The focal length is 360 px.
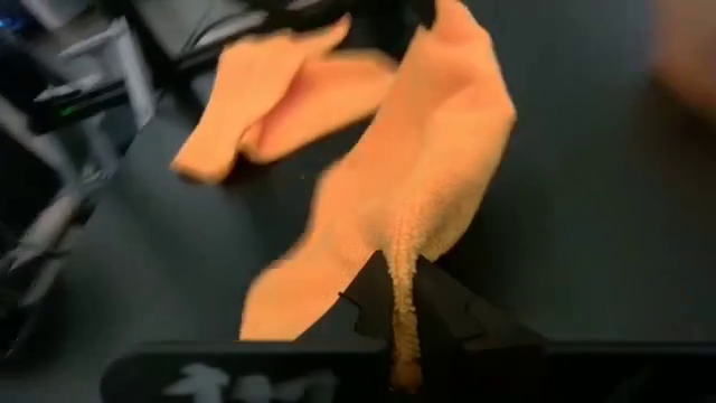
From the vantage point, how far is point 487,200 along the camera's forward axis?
23.2cm

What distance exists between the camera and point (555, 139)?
24.7 centimetres

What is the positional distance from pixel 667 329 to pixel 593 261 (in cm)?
4.1

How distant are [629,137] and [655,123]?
19 mm

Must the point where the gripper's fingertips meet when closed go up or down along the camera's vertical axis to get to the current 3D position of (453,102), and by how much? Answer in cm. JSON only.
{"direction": "up", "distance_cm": 6.1}

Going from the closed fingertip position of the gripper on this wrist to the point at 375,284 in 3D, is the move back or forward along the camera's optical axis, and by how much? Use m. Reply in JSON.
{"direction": "back", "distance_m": 0.030}

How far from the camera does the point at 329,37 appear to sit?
1.542ft

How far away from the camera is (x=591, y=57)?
0.291m

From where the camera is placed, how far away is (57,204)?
228.2 cm

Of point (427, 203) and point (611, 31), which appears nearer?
point (427, 203)

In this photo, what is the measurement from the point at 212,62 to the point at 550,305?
56.7cm

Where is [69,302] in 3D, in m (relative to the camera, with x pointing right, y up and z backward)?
(-0.237, -0.081, -0.293)

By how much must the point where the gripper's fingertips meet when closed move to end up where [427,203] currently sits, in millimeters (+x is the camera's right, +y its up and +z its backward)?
(12, 19, -9)

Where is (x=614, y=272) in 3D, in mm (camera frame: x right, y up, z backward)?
(128, -34, -178)

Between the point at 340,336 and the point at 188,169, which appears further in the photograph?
the point at 188,169

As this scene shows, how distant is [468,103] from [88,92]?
0.708 metres

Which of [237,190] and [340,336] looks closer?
[340,336]

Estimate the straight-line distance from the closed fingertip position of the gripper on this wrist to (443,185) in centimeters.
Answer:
3.4

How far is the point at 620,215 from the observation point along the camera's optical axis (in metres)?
0.197

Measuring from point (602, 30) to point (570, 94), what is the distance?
0.093 m

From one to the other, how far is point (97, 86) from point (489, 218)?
2.276 ft

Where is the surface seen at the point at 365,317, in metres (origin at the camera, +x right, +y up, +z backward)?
(0.001, -0.020, -0.064)

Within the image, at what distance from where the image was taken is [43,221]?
2.195m

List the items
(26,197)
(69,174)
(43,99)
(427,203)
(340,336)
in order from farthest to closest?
(26,197)
(69,174)
(43,99)
(427,203)
(340,336)

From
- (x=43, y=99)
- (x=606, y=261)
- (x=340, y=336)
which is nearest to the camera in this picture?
(x=340, y=336)

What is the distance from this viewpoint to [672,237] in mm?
180

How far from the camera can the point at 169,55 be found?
21.89 inches
